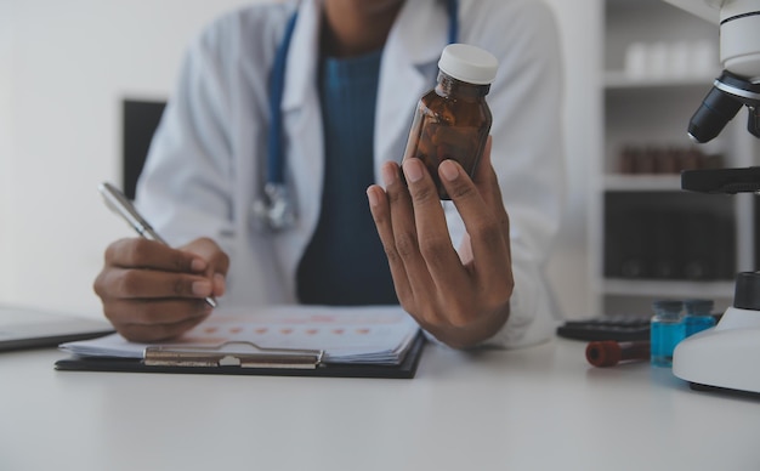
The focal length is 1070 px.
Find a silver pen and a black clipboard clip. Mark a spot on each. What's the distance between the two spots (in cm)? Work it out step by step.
Silver pen: pixel (132, 217), depth ≈ 76.1 cm
Black clipboard clip: pixel (232, 356), depth ≈ 66.2 cm
Offset in the image plane ≈ 12.1 cm
Depth offset = 76.1 − 66.2 = 9.9 cm
Distance = √(offset in the image plane² + depth offset²) = √(12.1² + 9.9²) = 15.6 cm
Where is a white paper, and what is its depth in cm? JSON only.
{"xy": [287, 333], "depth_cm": 74.2}
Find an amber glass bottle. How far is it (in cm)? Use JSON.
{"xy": [454, 112], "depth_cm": 58.7}
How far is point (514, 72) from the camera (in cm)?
99.2
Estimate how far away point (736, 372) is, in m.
0.594
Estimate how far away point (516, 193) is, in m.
0.912
